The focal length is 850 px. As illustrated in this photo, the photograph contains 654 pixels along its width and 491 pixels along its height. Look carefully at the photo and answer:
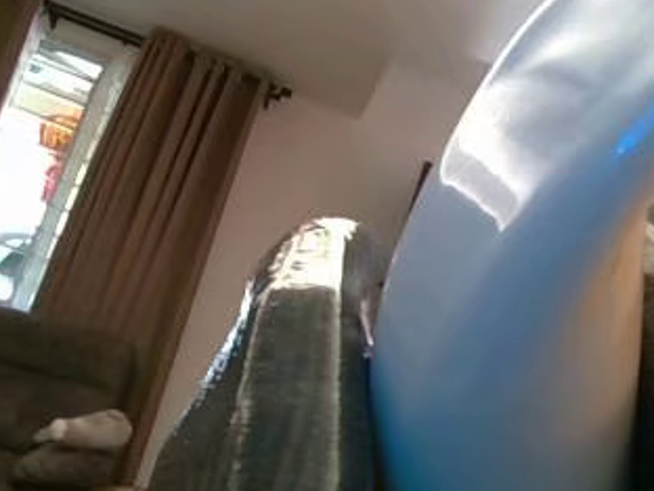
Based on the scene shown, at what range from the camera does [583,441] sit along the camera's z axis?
5.9cm

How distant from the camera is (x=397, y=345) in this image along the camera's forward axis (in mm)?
64

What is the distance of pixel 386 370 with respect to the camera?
2.55 inches

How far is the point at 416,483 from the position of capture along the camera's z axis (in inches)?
2.45

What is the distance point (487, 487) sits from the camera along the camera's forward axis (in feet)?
0.198

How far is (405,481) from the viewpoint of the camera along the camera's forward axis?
0.206ft
